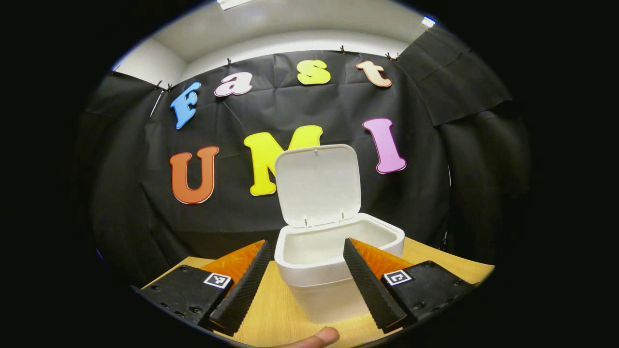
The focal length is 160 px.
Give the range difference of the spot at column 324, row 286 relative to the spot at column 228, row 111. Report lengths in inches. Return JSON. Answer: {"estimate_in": -17.8}
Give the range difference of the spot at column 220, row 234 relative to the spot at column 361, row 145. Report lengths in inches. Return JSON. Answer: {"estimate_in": -6.4}
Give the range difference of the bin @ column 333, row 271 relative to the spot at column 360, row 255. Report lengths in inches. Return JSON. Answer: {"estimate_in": 1.7}
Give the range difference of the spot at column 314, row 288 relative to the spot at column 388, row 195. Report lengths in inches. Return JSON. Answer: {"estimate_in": -19.5}
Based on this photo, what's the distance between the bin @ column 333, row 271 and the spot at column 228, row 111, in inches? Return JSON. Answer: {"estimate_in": 30.8}
